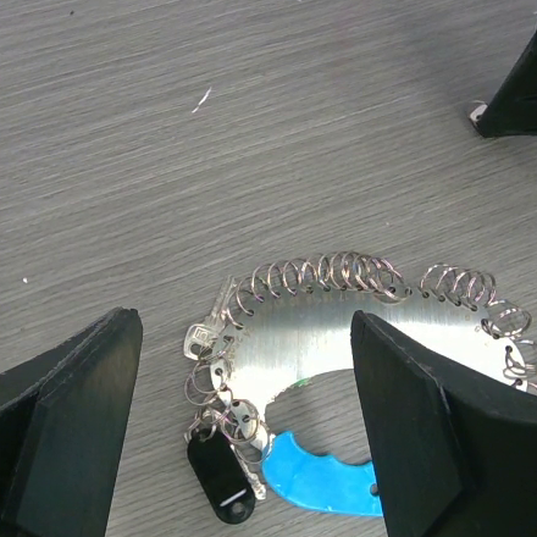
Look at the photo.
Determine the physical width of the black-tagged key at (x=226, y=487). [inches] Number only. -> 0.8
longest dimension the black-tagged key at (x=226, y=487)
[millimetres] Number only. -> 48
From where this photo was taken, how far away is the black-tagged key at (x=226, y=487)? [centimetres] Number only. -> 23.8
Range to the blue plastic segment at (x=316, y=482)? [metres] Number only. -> 0.239
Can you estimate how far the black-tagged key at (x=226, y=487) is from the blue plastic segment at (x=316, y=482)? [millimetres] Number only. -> 45
